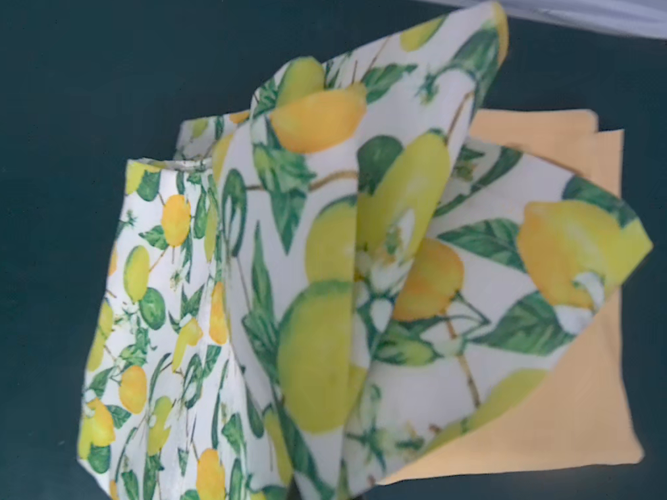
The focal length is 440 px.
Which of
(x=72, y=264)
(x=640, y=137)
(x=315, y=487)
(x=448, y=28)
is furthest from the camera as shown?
(x=640, y=137)

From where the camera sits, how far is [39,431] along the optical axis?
0.250 meters

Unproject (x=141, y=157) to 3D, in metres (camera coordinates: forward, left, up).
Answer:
(0.274, 0.122, 0.055)

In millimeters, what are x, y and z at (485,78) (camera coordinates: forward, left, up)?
(98, -33, 35)

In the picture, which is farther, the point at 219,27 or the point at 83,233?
the point at 219,27

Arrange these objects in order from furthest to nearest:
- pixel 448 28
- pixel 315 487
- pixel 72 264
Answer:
pixel 72 264 → pixel 448 28 → pixel 315 487

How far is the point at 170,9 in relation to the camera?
0.285 metres

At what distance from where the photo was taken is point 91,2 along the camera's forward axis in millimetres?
275

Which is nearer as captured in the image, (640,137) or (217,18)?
(217,18)

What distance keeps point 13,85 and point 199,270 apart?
0.203 meters

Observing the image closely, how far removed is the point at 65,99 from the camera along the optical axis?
0.876ft

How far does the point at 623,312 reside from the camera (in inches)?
13.57

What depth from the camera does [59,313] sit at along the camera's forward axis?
0.257m

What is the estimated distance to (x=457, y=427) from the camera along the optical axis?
0.099m

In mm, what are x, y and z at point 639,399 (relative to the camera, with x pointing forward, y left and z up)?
(340, -225, -103)

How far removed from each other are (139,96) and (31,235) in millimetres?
103

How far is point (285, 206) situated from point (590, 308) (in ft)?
0.239

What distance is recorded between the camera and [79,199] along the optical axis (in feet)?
0.866

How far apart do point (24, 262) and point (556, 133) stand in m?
0.363

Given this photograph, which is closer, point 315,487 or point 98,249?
point 315,487

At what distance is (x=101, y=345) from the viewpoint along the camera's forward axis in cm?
21.8

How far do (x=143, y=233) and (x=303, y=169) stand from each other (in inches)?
5.67

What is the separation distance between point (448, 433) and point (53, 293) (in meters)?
0.250
